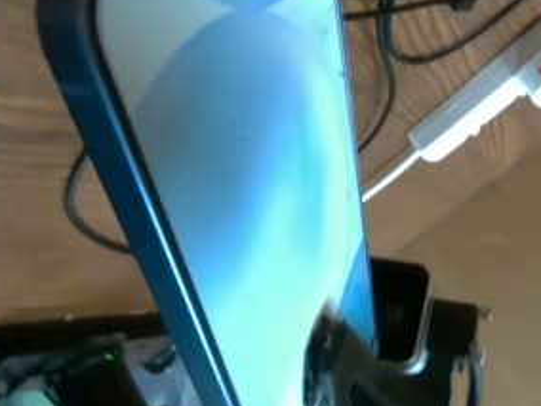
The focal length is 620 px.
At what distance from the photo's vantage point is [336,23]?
0.130m

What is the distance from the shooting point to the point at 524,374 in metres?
0.872

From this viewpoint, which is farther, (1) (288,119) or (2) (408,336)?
(2) (408,336)

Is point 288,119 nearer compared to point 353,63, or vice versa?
point 288,119

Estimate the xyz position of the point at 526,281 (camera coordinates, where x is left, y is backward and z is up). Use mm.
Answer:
(-370, -880, -113)

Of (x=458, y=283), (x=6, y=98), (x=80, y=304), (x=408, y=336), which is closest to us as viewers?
(x=408, y=336)

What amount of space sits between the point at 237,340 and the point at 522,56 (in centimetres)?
47.7

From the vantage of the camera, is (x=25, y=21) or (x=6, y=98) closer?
(x=25, y=21)

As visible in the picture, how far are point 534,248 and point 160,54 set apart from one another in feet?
2.936

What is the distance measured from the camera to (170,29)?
8.1 centimetres

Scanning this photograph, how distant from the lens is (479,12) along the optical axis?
440mm

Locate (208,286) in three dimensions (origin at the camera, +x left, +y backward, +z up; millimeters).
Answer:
(10, -99, -14)

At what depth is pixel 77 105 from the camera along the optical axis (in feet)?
0.248

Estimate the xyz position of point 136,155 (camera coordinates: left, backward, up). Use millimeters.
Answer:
(17, -79, 6)

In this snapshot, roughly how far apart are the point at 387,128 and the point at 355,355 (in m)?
0.392

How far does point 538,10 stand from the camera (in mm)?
490

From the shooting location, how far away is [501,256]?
899 mm

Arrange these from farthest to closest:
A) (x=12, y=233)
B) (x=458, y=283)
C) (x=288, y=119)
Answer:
(x=458, y=283), (x=12, y=233), (x=288, y=119)

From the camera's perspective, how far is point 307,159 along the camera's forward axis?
4.99 inches

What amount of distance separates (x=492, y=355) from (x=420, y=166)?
1.277 ft

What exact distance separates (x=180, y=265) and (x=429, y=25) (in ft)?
1.226

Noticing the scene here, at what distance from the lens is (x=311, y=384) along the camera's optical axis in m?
0.142

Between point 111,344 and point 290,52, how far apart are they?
451mm
